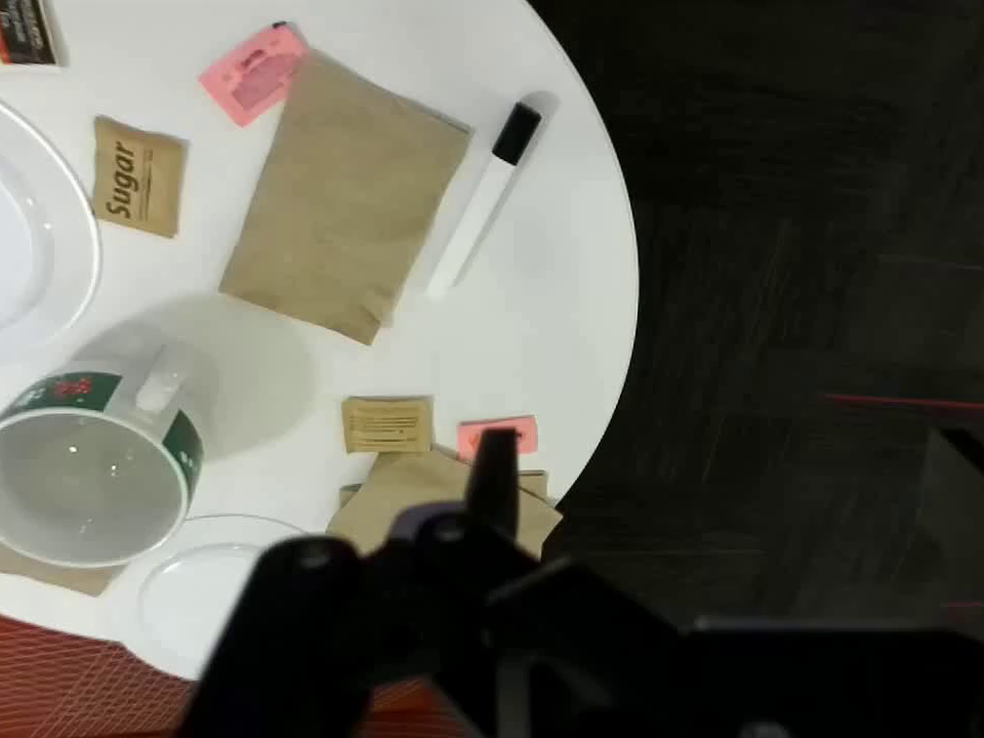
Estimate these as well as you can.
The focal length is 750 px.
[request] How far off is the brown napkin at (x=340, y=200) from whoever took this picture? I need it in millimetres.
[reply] 483 mm or so.
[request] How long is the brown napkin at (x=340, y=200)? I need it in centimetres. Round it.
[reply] Around 16 cm long.
